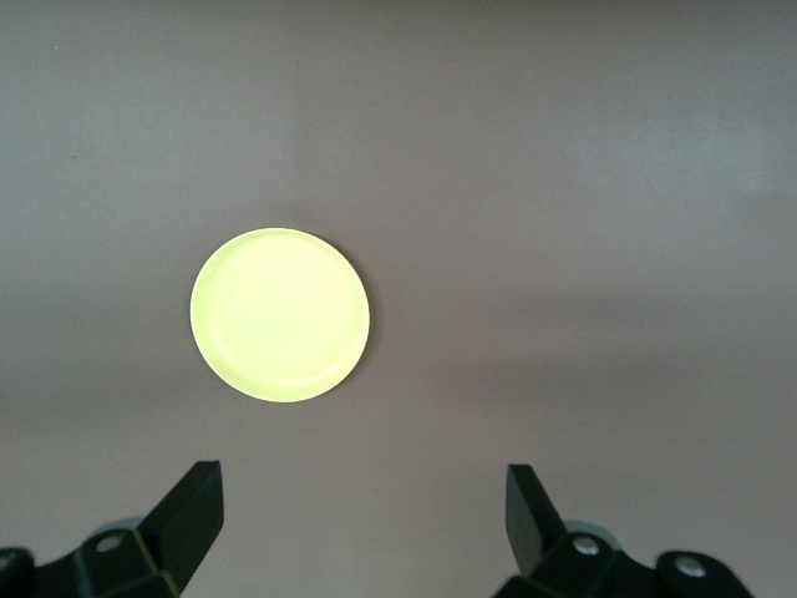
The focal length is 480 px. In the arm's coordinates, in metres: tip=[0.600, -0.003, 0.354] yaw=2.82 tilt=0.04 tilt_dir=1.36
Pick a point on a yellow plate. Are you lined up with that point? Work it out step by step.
Yellow plate: at (280, 318)
Going straight down, the gripper lands at: (386, 303)
Error right in the picture ≈ -0.114 m
Error up in the picture ≈ -0.014 m
Picture right, in the arm's axes = (cos(yaw), sin(yaw)) = (cos(2.82), sin(2.82)) = (-0.949, 0.316)
Picture up, in the arm's axes = (-sin(yaw), cos(yaw)) = (-0.316, -0.949)
Move = error right · picture right + error up · picture up = -0.114 · (-0.949, 0.316) + (-0.014) · (-0.316, -0.949) = (0.113, -0.023) m
Goal = tip + move = (0.600, -0.003) + (0.113, -0.023) = (0.713, -0.026) m
Distance to move = √(0.113² + (-0.023)²) = 0.115 m
Lined up (within 0.02 m)? 0.115 ≥ 0.02, so no
